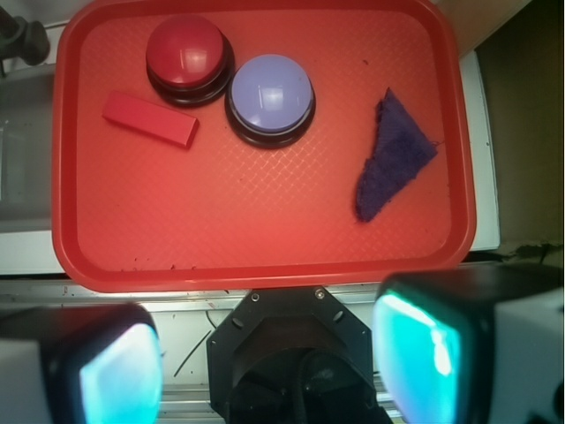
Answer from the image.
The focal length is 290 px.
> What is the depth value of the surface at (372,162)?
~27.4 centimeters
> Let me check the distance from the surface at (217,128) to the surface at (393,245).
~20.1 centimeters
> For this image, determine the depth of the surface at (295,248).
~27.3 centimeters
